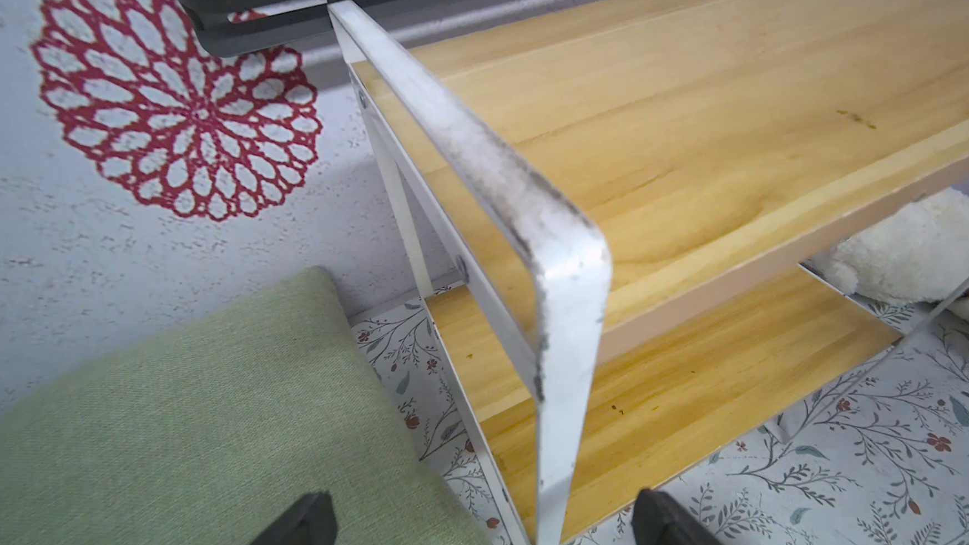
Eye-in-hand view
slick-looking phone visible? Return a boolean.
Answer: False
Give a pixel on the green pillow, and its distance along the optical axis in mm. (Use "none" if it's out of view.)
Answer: (187, 433), 273mm
